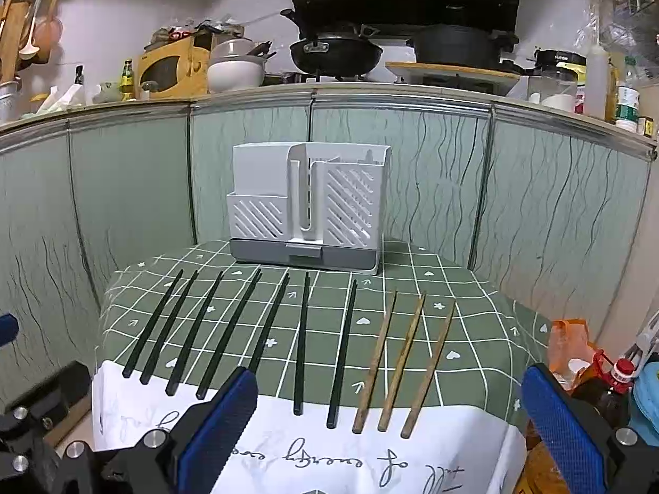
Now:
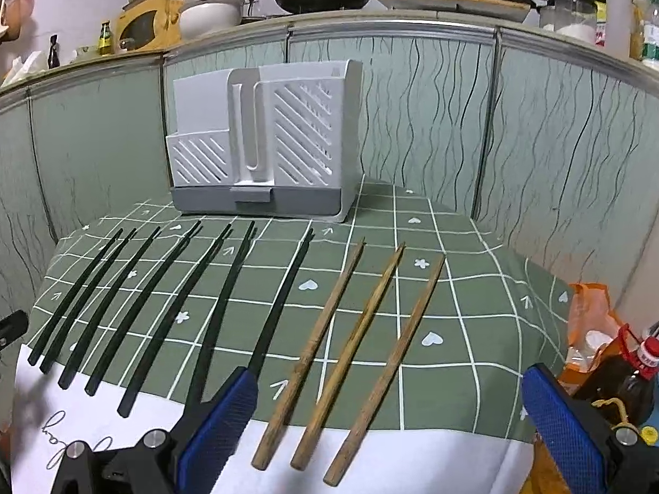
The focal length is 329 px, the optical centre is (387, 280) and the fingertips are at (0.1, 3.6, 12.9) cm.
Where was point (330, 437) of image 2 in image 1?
[397, 412]
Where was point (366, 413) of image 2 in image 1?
[419, 398]
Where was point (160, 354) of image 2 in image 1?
[260, 368]
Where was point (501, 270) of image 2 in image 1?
[495, 309]
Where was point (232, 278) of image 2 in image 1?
[304, 316]
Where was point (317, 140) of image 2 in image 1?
[359, 212]
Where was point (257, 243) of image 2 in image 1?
[314, 289]
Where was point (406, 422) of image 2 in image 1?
[444, 402]
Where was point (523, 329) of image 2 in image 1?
[513, 348]
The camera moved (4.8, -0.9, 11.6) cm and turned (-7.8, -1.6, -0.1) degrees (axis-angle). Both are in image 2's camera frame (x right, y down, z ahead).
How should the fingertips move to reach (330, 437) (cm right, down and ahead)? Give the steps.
In image 1: (397, 412)
Lens distortion: too large to triangulate
Depth by eye ≈ 16.0 cm
Right of the camera ≈ -3.1 cm
Down from the camera ≈ 8.4 cm
Offset = (right, down, depth) - fingertips = (-3.1, 8.4, 16.0) - (0.1, 3.6, 12.9) = (-3.2, 4.8, 3.1) cm
Would closing now pinch that exact spot? no
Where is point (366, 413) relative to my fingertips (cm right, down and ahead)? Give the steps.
In image 1: (419, 398)
Lens distortion: small
Corrected for the turn = (419, 398) rotated by (7.8, 1.6, 0.1) degrees = (427, 350)
Disparity in y = 350 - 413 = -63 px
Pixels from centre = 350 - 280 = 70 px
Depth = (focal length · move down - pixels from centre · move ahead) / disparity = (329 · (-0.9) - 70 · 11.6) / (-63) = (-296.1 - 812) / (-63) = -1108.1 / (-63) = 17.6 cm
Right of the camera ≈ -1.2 cm
Down from the camera ≈ 7.6 cm
Offset = (right, down, depth) - fingertips = (-1.2, 7.6, 17.6) - (0.1, 3.6, 12.9) = (-1.3, 4.0, 4.7) cm
Would closing now pinch that exact spot? no
